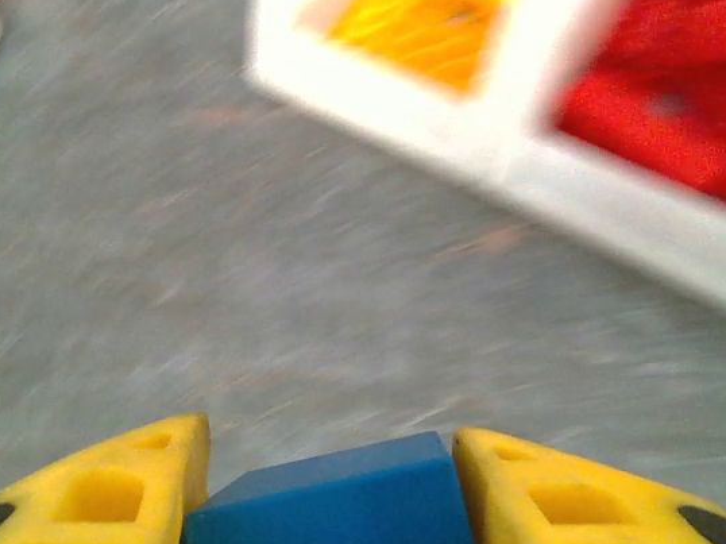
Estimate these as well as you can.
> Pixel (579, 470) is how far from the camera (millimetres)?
74
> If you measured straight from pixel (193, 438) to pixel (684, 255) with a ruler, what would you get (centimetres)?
17.2
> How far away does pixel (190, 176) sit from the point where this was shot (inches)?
10.8
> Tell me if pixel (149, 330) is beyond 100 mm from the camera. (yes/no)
Yes.
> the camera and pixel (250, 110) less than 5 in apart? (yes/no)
No.
